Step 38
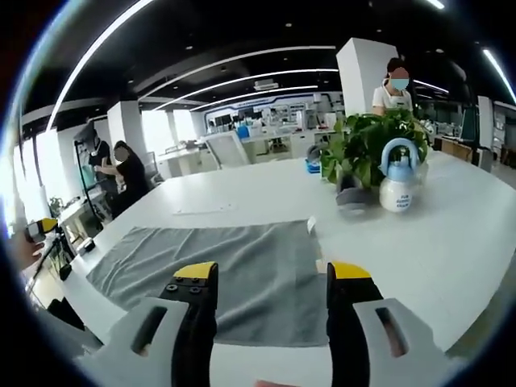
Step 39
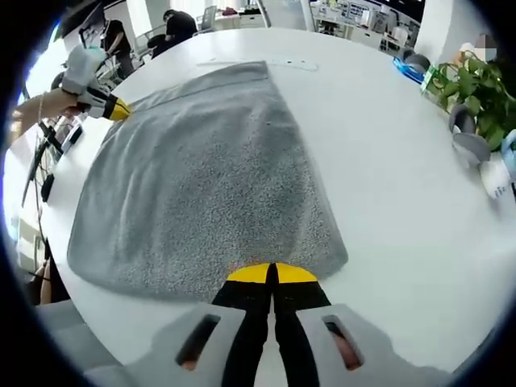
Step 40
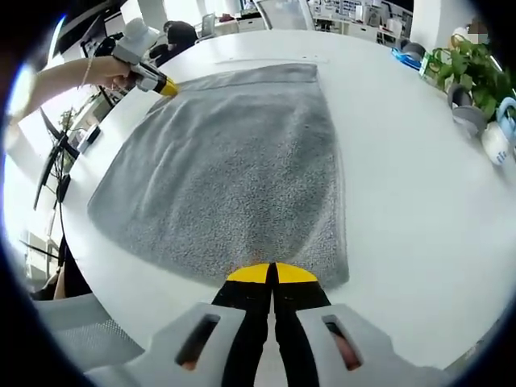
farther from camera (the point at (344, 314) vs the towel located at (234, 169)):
the towel located at (234, 169)
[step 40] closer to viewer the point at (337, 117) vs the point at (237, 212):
the point at (237, 212)
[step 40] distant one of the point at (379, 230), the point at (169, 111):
the point at (169, 111)
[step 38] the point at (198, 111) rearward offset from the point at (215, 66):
2675 mm
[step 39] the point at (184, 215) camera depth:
133 mm
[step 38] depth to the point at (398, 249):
280 mm
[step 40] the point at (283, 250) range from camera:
119 mm
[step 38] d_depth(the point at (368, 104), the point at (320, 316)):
2187 mm
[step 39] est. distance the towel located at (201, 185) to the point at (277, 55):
366 mm
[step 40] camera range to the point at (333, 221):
123 mm
